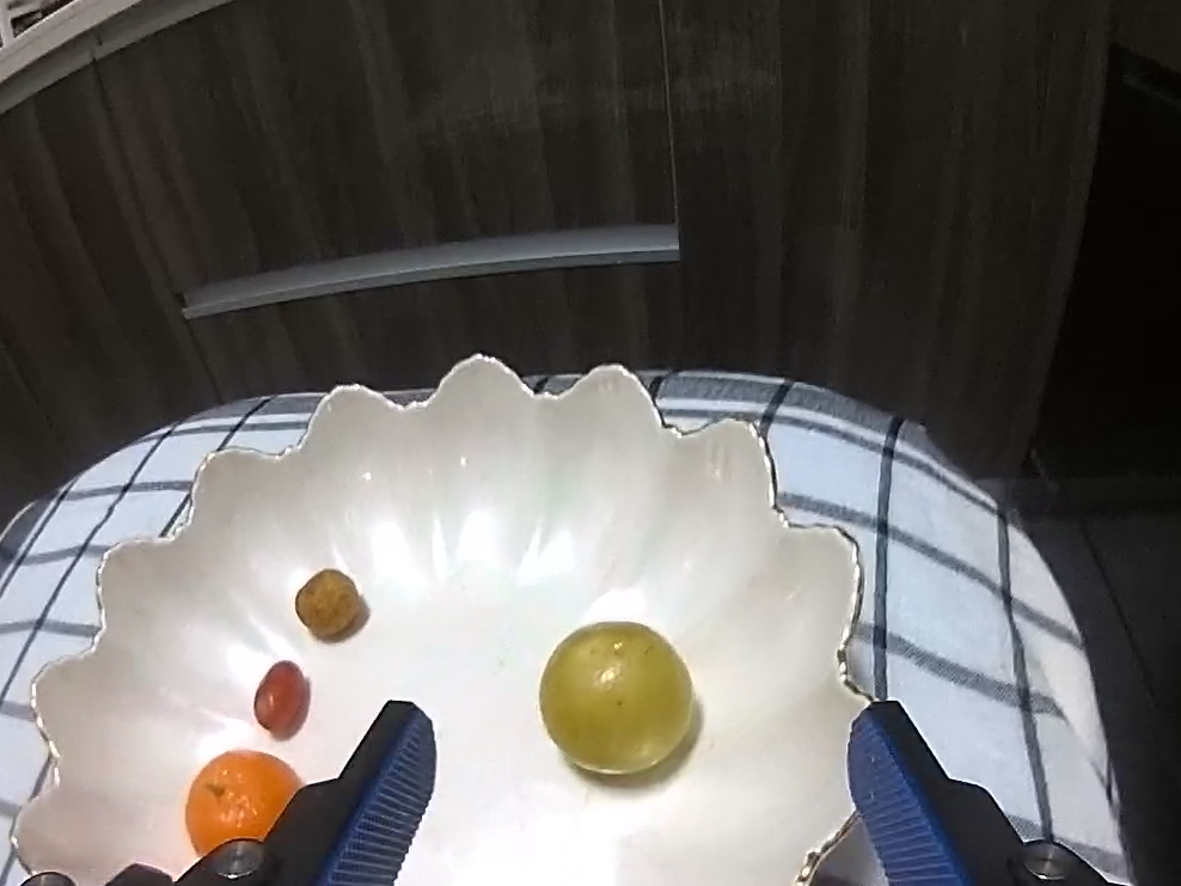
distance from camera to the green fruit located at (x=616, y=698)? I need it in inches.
Its depth is about 8.2 in.
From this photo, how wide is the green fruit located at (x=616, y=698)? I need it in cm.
About 4.6 cm.
